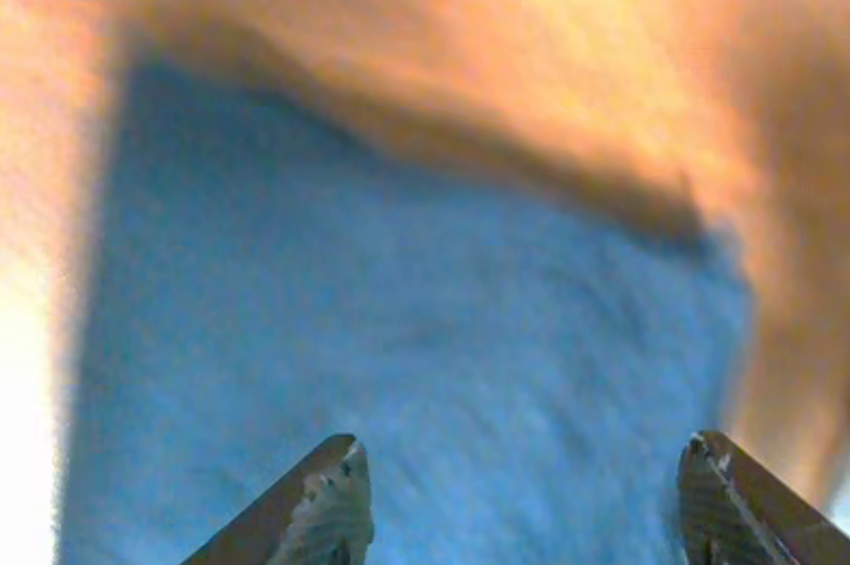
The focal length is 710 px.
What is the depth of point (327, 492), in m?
0.08
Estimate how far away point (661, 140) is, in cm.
33.5
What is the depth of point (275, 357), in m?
0.25
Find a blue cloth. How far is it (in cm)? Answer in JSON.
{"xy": [340, 292], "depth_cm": 26.4}
